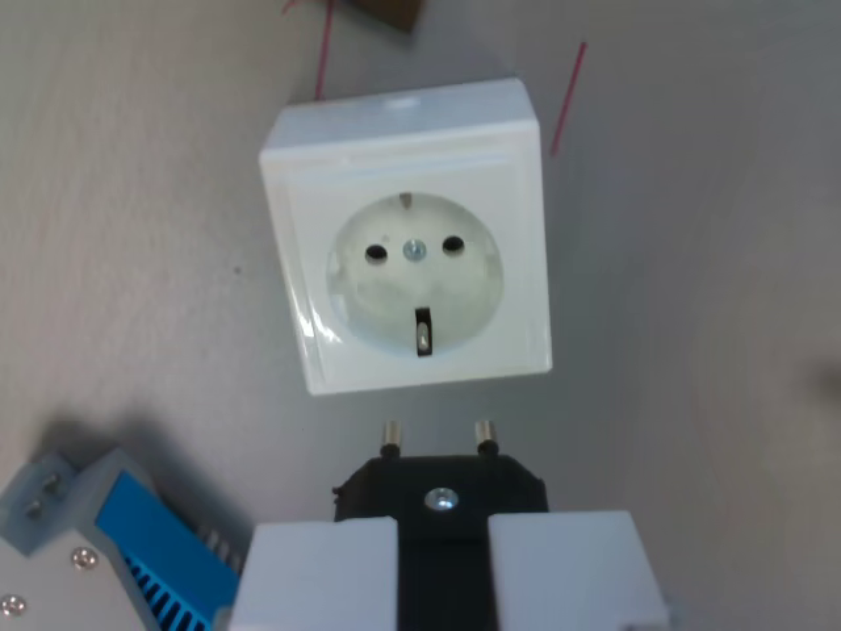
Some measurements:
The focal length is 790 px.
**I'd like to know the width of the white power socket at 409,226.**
~2.3 in

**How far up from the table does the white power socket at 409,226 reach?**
~2.0 in

